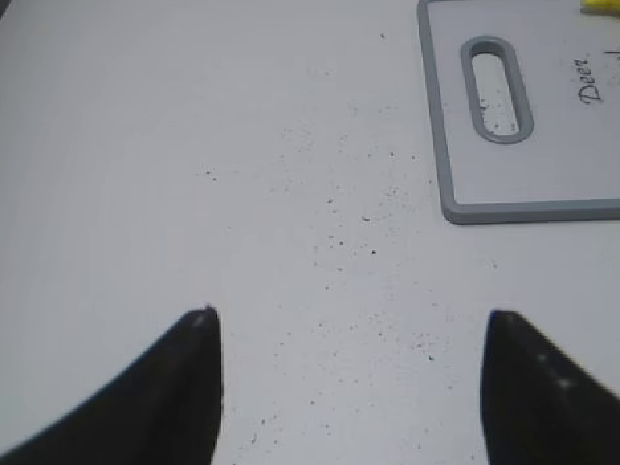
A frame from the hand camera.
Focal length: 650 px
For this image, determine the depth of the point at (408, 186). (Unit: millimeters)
419 millimeters

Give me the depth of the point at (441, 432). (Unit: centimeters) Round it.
33 centimeters

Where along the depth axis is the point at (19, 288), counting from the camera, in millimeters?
404 millimeters

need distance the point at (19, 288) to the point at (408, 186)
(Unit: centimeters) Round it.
25 centimeters

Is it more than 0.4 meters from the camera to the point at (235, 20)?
Yes

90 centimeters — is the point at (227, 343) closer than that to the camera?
Yes

